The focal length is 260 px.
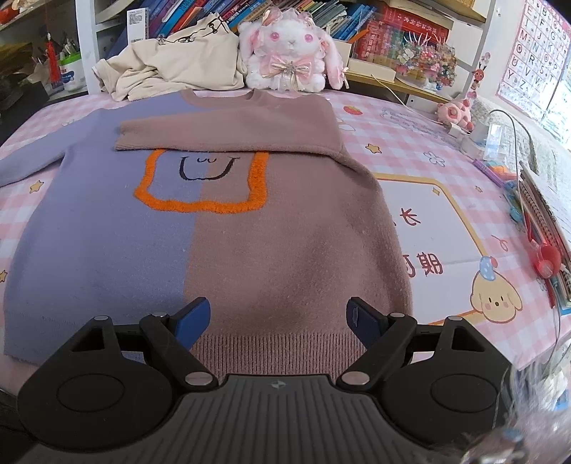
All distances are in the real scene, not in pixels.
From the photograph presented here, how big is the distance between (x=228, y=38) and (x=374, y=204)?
1.462 ft

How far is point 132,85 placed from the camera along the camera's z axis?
15.86 inches

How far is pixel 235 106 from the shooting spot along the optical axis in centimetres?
38.6

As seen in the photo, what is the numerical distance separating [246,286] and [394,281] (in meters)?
0.12

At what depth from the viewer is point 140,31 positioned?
379 mm

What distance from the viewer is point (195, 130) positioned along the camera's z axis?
31.8cm

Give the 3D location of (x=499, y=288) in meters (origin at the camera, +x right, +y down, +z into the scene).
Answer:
(0.260, 0.059, 0.224)

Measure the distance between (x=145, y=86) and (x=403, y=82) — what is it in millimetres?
604

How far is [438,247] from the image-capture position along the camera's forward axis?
251 millimetres

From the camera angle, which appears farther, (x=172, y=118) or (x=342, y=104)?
(x=342, y=104)

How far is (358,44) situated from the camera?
0.48 meters

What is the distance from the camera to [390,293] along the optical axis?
19.8cm

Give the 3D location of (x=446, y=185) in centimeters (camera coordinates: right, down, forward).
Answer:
(25.6, -7.9, 33.4)

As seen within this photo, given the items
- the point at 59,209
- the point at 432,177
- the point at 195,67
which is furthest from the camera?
the point at 195,67

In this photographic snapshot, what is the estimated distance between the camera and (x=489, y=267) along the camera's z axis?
242 mm

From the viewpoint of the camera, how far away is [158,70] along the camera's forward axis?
1.330 ft

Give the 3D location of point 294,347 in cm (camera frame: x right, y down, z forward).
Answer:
(1.3, 7.3, 16.7)

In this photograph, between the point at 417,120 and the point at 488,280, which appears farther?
the point at 417,120

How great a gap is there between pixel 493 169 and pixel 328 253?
0.45 m

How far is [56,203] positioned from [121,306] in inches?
6.53

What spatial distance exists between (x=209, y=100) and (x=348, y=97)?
0.944ft

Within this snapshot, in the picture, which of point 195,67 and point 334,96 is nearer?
point 195,67

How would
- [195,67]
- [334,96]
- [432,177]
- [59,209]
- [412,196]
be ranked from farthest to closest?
[334,96] > [195,67] > [432,177] > [412,196] > [59,209]
